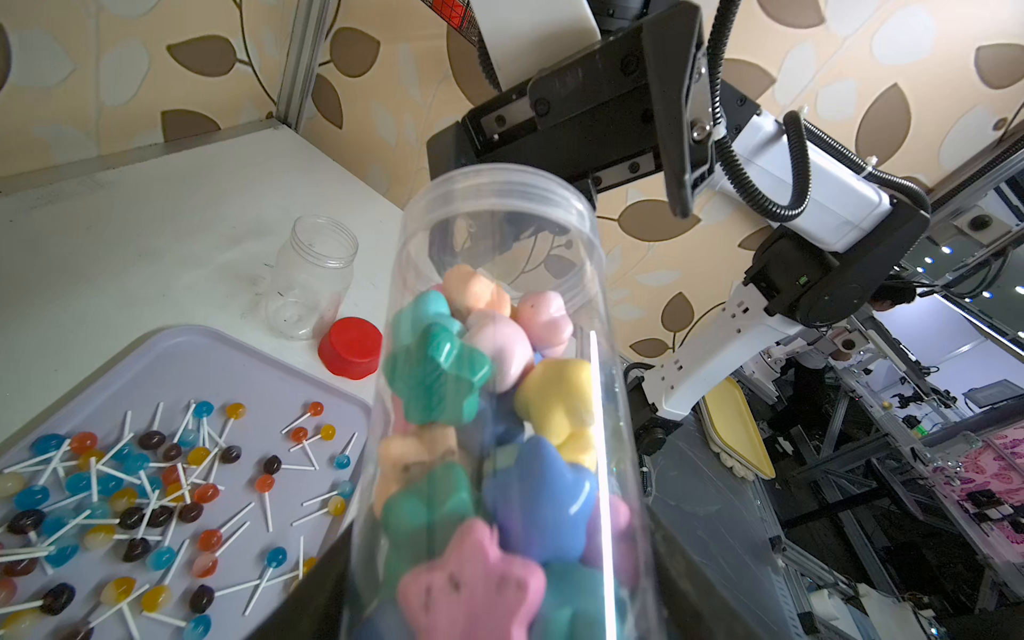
Quick one: depth of the jar at (x=311, y=278), in inches? 14.3
Looking at this photo, what's the depth of the lilac tray, in inches? 13.4
Can u tell how long the jar at (x=311, y=278) is
Measure in inches. 5.5
How far is the red lid from where the picture was taken, in inches? 16.6
